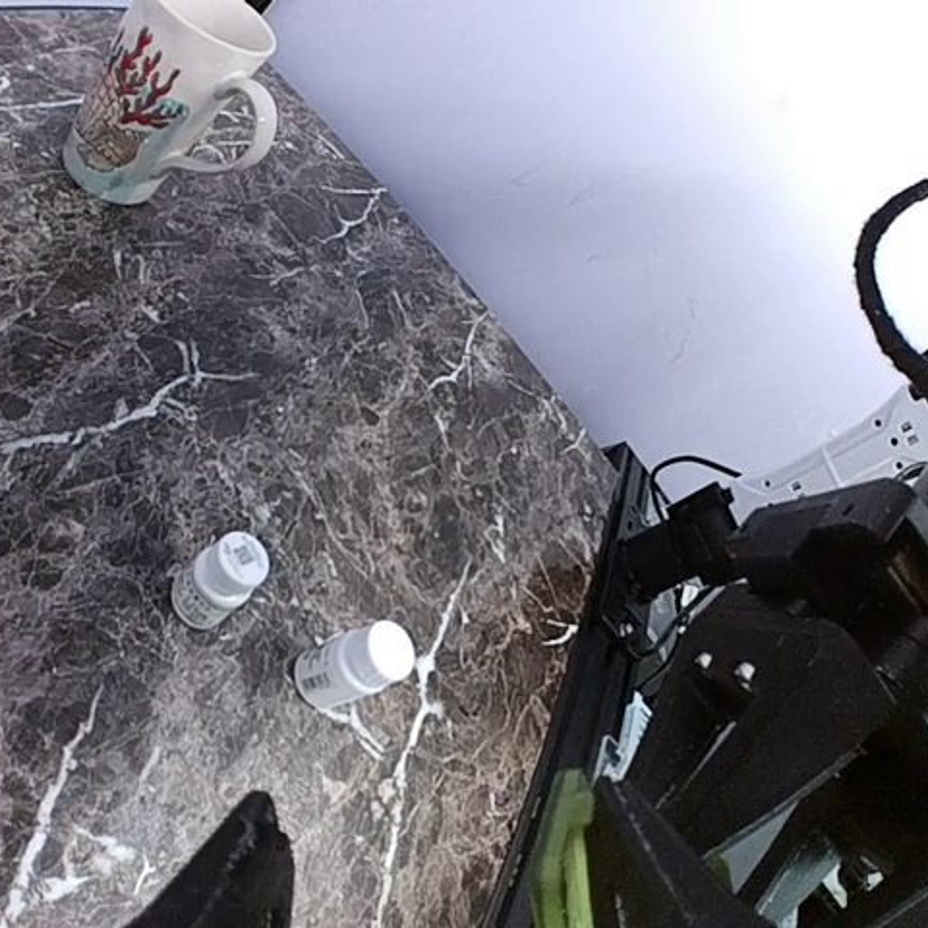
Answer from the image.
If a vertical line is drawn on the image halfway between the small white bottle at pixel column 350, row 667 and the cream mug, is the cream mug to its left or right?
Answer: Left
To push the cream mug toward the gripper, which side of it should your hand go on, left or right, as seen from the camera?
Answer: Left
